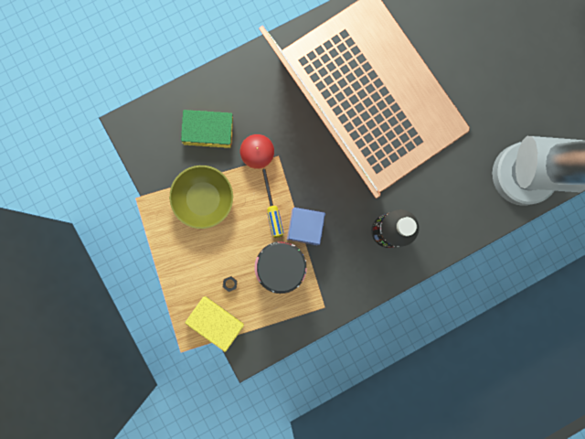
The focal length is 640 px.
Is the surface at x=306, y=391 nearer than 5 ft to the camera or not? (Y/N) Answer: N
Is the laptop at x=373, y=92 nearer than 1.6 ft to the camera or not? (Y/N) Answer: N
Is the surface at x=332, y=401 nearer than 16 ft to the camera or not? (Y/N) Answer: Y
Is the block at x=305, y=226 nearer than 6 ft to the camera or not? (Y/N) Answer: Y
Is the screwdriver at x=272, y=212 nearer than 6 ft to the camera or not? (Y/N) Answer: Y
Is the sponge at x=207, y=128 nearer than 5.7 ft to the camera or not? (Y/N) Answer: Y
